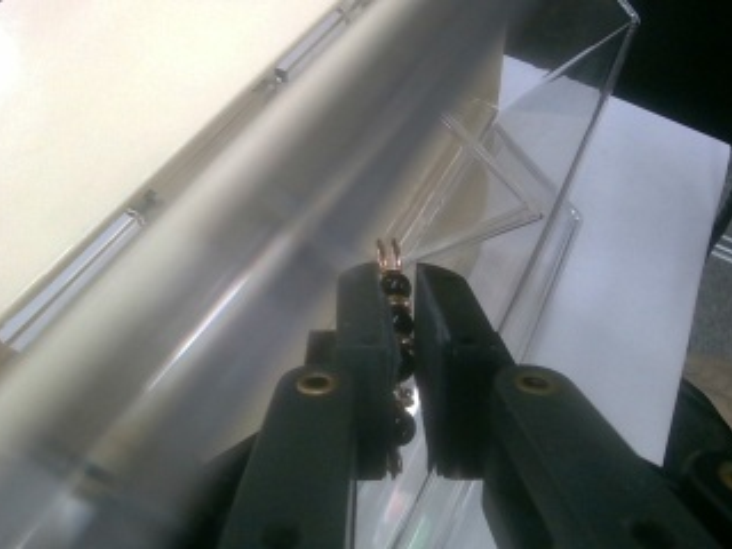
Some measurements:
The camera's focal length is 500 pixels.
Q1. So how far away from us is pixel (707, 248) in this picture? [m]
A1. 0.426

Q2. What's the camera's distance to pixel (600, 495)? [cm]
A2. 5.1

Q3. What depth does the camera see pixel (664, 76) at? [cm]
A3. 106.9

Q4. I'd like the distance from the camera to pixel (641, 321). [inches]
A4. 14.9

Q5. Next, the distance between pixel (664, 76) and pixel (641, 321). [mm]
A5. 930

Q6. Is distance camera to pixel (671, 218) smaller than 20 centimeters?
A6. no

